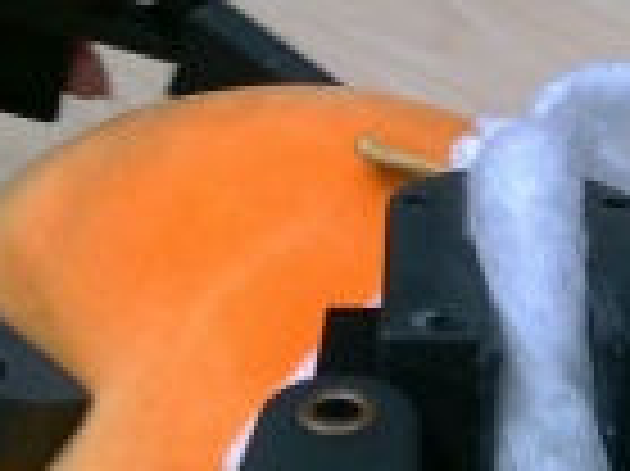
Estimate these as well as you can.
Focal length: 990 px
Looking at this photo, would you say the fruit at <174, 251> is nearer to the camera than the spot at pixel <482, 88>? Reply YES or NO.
YES.
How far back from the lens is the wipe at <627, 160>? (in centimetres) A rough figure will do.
~12 cm.
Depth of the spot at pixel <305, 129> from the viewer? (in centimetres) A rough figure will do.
~14 cm.
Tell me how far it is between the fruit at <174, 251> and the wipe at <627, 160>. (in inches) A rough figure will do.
~2 in.
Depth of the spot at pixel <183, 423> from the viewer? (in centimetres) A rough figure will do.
~10 cm.
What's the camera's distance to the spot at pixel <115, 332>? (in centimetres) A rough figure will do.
~12 cm.
